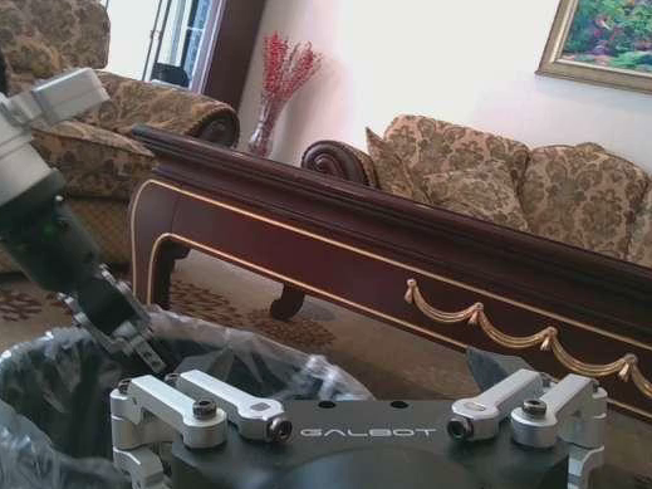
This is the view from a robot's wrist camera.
front-most of the spot at column 619, row 464, the spot at column 106, row 345:
the spot at column 106, row 345
distance camera to the spot at column 63, row 267:
326 millimeters
depth at the spot at column 410, row 245:
808 millimeters
the spot at column 619, row 464 to the spot at column 63, row 267 straight line:
1435 millimeters
